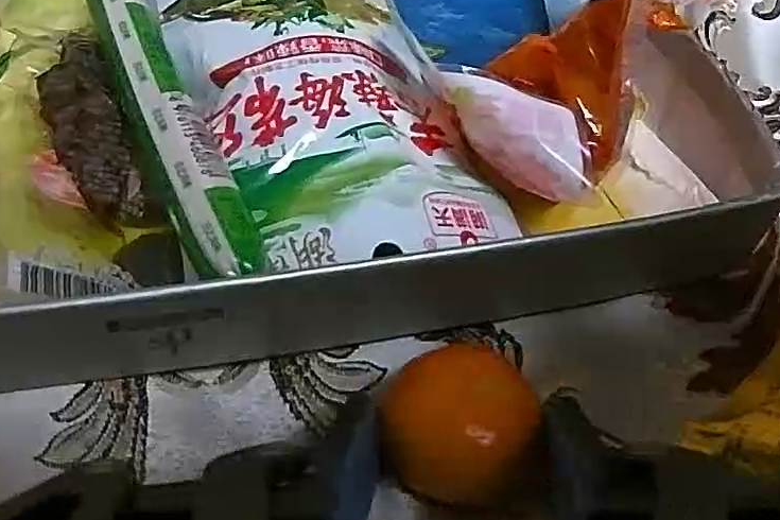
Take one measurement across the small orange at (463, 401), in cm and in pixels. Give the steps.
Physical size ≈ 3.2 cm
Edges: (431, 499), (482, 346)
Apparent size = √((482 - 431)² + (499 - 346)²) = 161 px
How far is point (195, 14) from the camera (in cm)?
23.2
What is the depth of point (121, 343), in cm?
15.2
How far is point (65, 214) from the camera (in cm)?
16.8
